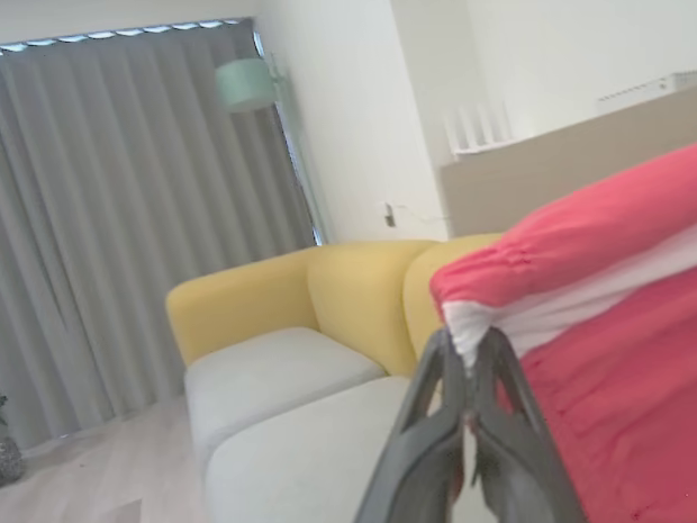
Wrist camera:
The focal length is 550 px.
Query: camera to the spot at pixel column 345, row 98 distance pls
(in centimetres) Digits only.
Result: 242.9
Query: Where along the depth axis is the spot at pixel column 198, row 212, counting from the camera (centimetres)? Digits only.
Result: 356.9
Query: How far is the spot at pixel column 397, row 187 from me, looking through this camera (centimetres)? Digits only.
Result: 216.9
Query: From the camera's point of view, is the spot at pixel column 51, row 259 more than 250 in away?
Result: No.
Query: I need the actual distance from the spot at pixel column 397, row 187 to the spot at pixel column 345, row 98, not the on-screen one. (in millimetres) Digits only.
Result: 518
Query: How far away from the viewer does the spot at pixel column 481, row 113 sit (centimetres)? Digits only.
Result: 179.7
